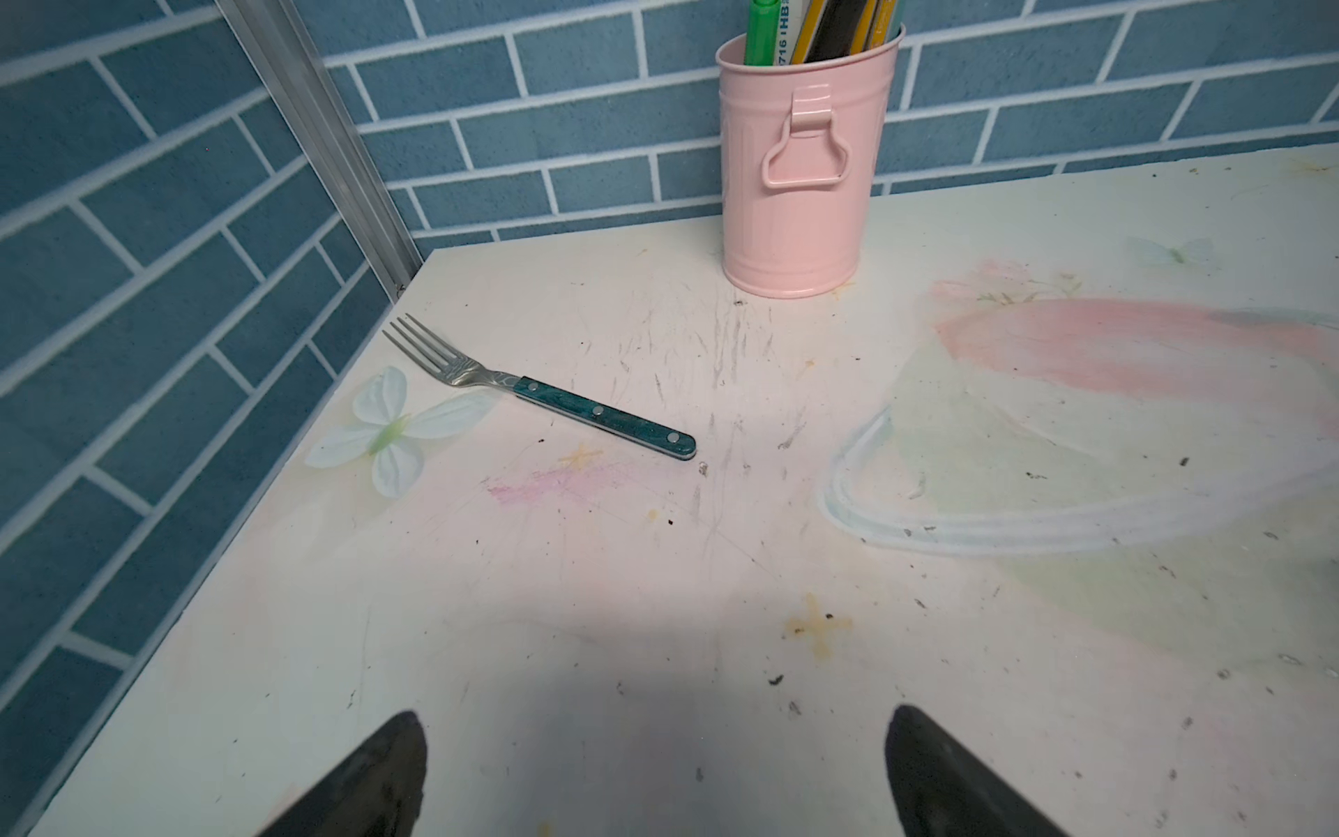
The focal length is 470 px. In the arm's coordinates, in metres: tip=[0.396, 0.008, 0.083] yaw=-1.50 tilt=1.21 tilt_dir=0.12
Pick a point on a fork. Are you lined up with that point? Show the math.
Fork: at (439, 358)
Going straight down, the gripper lands at: (675, 803)
Offset right in the image ≈ -0.154 m
Offset up in the image ≈ 0.242 m
Image right, in the arm's axes = (cos(yaw), sin(yaw)) = (cos(-1.50), sin(-1.50)) = (0.071, -0.997)
Image up, in the arm's axes = (-sin(yaw), cos(yaw)) = (0.997, 0.071)
Move = offset right * image right + offset up * image up = -0.154 * (0.071, -0.997) + 0.242 * (0.997, 0.071) = (0.230, 0.171) m
New position = tip + move = (0.396, 0.008) + (0.230, 0.171) = (0.626, 0.179) m
Distance to move = sqrt(0.230^2 + 0.171^2) = 0.287 m
Lined up (within 0.02 m)? 0.287 >= 0.02, so no
